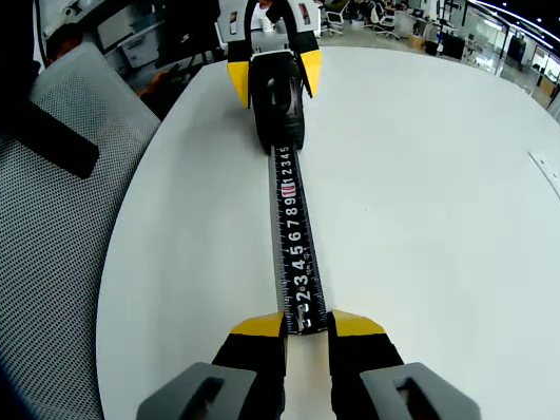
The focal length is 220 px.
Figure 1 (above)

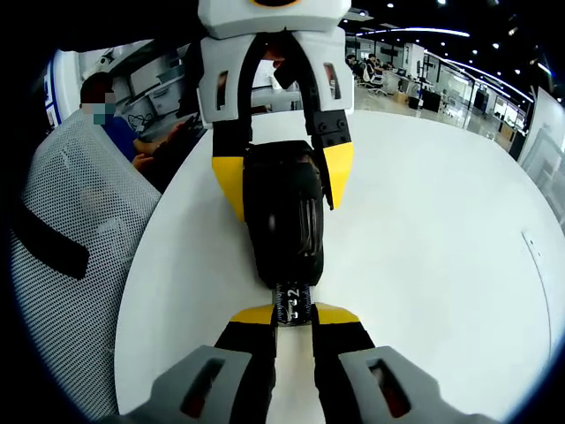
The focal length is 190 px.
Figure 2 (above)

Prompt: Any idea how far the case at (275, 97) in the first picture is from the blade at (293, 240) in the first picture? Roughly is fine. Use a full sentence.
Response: distance from the case at (275, 97) in the first picture to the blade at (293, 240) in the first picture is roughly 12cm

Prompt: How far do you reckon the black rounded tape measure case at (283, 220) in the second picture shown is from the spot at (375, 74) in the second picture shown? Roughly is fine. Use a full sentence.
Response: The spot at (375, 74) in the second picture shown lies at a distance from the black rounded tape measure case at (283, 220) in the second picture shown of about 521cm.

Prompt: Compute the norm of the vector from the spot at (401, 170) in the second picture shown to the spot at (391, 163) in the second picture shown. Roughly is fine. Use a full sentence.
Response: The spot at (401, 170) in the second picture shown and the spot at (391, 163) in the second picture shown are 2cm apart.

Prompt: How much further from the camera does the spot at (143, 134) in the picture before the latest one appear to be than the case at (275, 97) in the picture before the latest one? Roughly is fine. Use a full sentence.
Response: From the viewpoint, the spot at (143, 134) in the picture before the latest one is farther than the case at (275, 97) in the picture before the latest one by approximately 11cm.

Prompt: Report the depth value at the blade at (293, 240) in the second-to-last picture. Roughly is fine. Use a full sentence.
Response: From the lens, the blade at (293, 240) in the second-to-last picture is about 14cm away.

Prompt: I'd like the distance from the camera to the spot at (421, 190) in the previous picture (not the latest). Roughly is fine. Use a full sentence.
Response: The image puts the spot at (421, 190) in the previous picture (not the latest) at a depth of 17cm.

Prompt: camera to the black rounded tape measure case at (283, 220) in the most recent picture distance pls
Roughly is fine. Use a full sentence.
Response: Seen from the camera, the black rounded tape measure case at (283, 220) in the most recent picture lies at a depth of 10cm.

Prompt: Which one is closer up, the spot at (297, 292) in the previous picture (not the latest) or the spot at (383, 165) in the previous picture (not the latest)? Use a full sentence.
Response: Comparing the spot at (297, 292) in the previous picture (not the latest) and the spot at (383, 165) in the previous picture (not the latest), the smaller distance from the camera belongs to the spot at (297, 292) in the previous picture (not the latest).

